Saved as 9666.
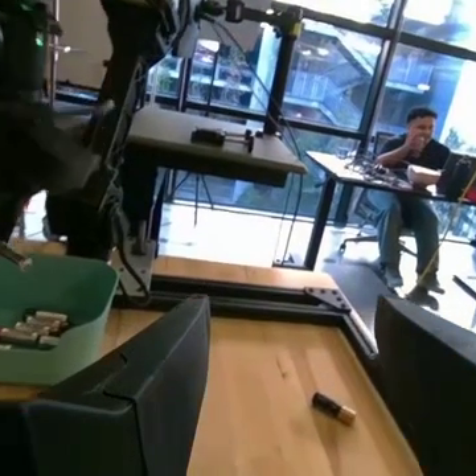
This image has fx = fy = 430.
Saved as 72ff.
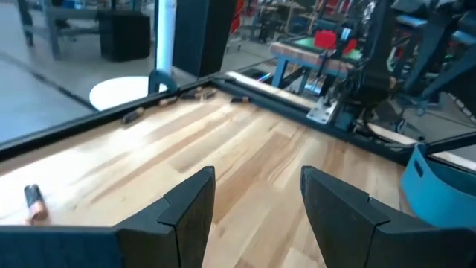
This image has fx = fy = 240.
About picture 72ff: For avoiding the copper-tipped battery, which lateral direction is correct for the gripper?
Right
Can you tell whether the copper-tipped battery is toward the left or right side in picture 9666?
Right
